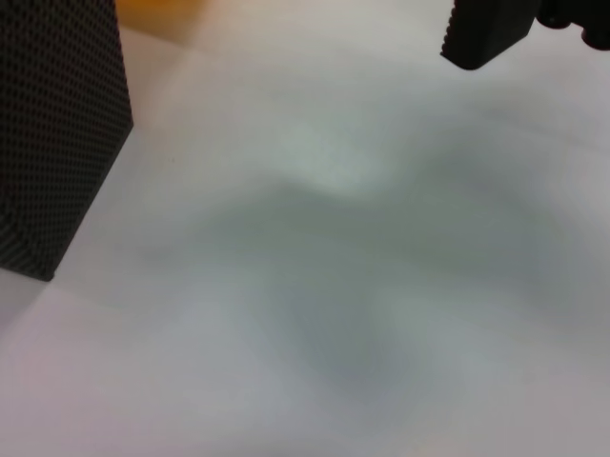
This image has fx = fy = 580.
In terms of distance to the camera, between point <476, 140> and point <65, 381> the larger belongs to point <476, 140>.
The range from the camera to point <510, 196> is 23.7cm.
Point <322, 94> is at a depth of 24.5cm.
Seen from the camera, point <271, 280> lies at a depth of 20.7cm.
